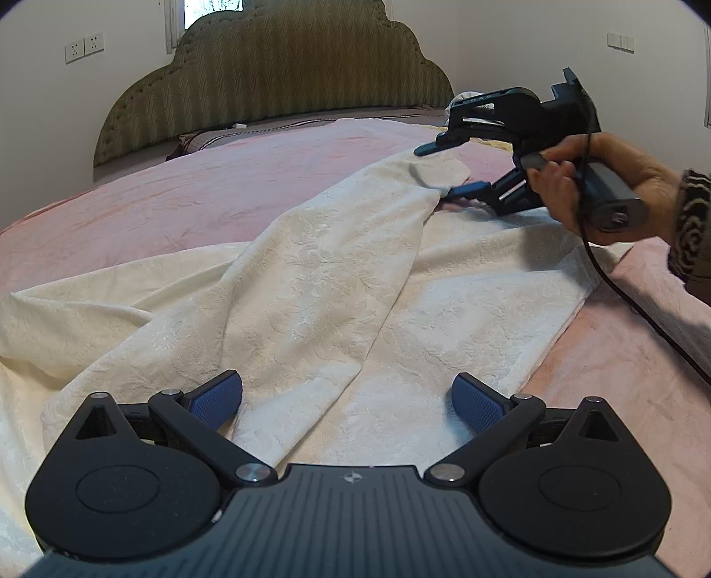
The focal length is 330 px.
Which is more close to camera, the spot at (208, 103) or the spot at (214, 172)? The spot at (214, 172).
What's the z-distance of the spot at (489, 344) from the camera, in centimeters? About 17.8 cm.
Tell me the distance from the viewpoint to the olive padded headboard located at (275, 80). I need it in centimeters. About 131.6 cm.
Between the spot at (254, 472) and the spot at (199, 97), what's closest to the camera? The spot at (254, 472).
